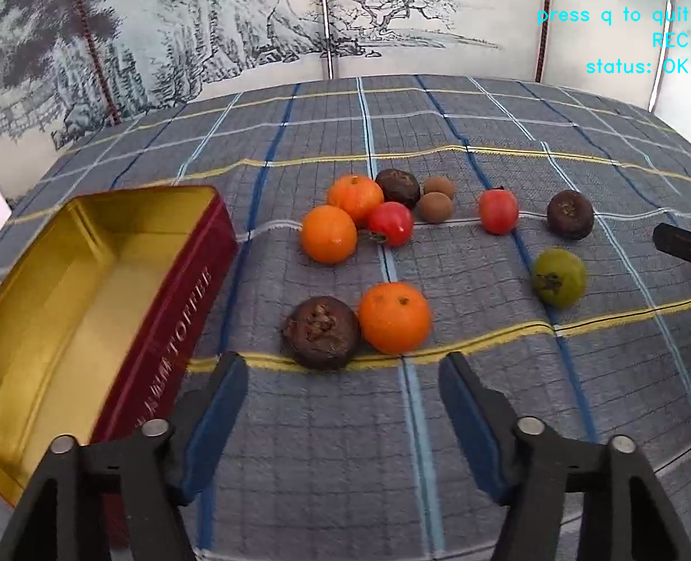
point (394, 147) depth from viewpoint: 340 millimeters
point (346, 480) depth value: 140 millimeters
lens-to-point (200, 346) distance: 193 millimeters
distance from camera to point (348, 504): 132 millimeters
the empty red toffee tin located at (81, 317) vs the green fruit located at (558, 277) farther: the empty red toffee tin
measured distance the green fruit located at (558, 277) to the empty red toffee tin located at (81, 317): 331 millimeters
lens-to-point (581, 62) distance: 581 millimeters
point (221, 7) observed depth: 484 millimeters
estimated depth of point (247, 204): 285 millimeters
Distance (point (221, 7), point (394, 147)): 505 millimeters
